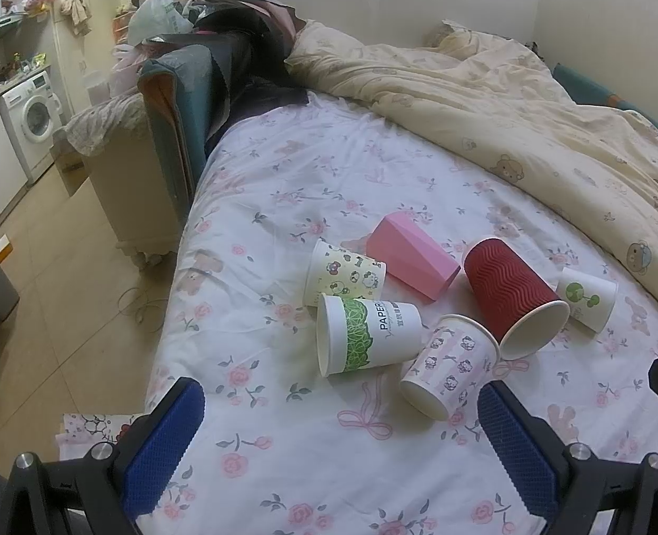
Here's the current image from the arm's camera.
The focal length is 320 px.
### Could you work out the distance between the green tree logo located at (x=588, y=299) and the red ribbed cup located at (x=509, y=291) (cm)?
13.6 cm

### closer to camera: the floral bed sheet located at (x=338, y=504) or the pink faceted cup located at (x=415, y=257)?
the floral bed sheet

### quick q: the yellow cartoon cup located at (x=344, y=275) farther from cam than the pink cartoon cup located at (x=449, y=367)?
yes

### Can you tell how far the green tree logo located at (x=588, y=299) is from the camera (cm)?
29.3 cm

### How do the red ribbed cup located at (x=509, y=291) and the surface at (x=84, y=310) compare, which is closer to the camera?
the red ribbed cup located at (x=509, y=291)

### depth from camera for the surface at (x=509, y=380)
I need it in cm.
27.6 cm

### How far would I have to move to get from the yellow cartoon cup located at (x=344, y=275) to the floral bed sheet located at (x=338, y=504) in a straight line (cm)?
19.6 cm

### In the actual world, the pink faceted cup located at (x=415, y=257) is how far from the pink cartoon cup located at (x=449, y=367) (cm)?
13.3 cm

